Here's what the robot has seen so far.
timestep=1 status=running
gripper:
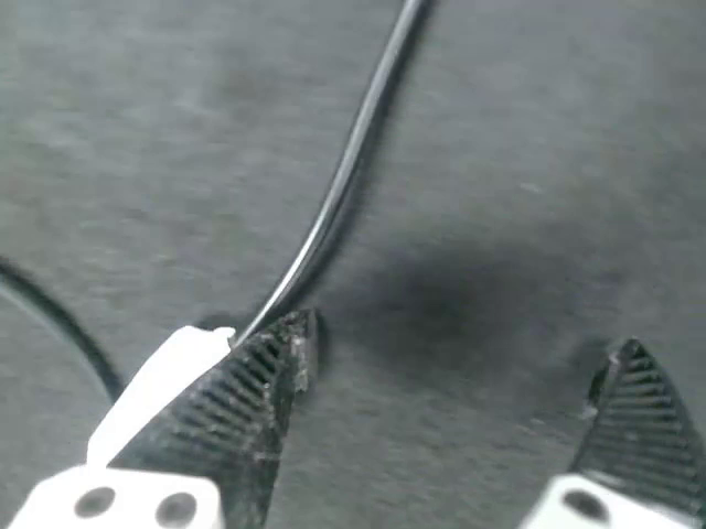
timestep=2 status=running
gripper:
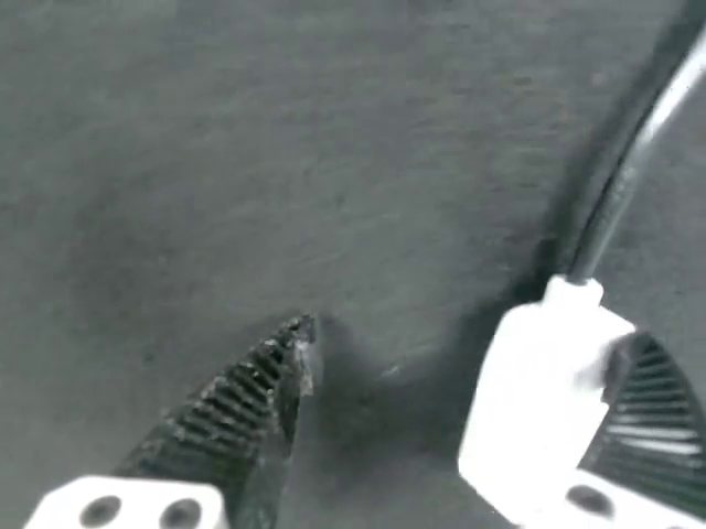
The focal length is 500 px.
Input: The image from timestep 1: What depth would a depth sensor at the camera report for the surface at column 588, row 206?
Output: 4.5 inches
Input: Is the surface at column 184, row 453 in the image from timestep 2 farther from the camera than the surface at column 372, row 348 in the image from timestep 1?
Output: no
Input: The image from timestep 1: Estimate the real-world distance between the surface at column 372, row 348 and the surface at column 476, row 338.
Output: 1.1 inches
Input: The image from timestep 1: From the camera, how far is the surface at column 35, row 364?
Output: 5.5 inches
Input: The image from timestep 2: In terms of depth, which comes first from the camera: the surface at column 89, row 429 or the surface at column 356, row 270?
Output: the surface at column 356, row 270
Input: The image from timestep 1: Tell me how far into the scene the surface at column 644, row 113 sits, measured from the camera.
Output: 4.1 inches
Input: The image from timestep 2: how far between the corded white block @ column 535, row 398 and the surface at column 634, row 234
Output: 1.9 inches
